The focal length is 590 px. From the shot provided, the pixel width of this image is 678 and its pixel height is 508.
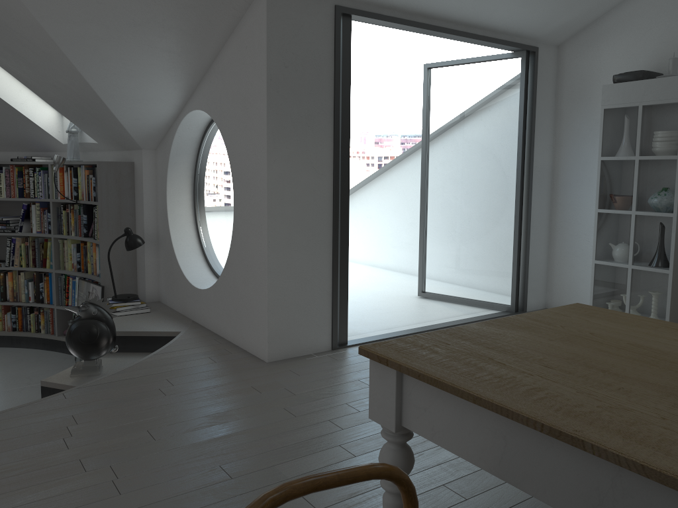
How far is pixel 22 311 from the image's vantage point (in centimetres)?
649

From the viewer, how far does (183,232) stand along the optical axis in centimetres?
548

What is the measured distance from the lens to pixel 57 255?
6.30 m

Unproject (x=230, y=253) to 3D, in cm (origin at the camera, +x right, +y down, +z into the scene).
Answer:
(-80, 12, 433)

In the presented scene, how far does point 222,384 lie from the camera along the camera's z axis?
11.5 feet

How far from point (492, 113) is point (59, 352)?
2274 centimetres

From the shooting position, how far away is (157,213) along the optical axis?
5.67 meters

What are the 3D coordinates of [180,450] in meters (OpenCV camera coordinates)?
(-0.73, 0.98, 2.68)

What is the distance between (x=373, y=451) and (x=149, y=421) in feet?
3.82

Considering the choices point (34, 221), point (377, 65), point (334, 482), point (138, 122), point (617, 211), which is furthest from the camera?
point (377, 65)

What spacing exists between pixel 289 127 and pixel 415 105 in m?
16.1

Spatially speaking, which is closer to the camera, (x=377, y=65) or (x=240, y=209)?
(x=240, y=209)

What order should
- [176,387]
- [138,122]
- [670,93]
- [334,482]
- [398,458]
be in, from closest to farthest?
[334,482], [398,458], [176,387], [670,93], [138,122]

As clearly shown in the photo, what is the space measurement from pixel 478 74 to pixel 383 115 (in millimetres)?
18976

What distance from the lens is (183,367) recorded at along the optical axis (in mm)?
3820

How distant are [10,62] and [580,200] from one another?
16.6 ft

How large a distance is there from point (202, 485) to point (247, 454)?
300 millimetres

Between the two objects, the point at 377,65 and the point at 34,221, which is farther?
the point at 377,65

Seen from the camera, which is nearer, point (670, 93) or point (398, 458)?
point (398, 458)

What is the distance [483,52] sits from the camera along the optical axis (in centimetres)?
1861

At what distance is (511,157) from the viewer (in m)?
25.7

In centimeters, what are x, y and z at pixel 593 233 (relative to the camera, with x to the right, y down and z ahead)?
(226, -3, 521)

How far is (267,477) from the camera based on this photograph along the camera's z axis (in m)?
2.45
